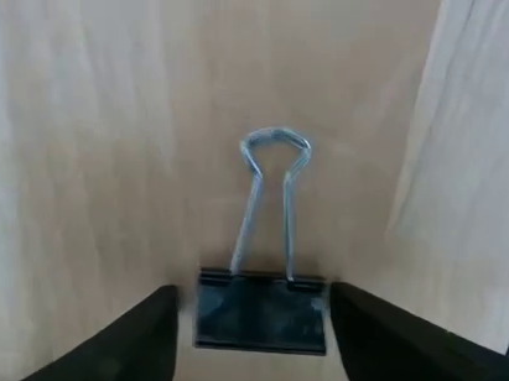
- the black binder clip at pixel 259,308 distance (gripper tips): 1.0 cm
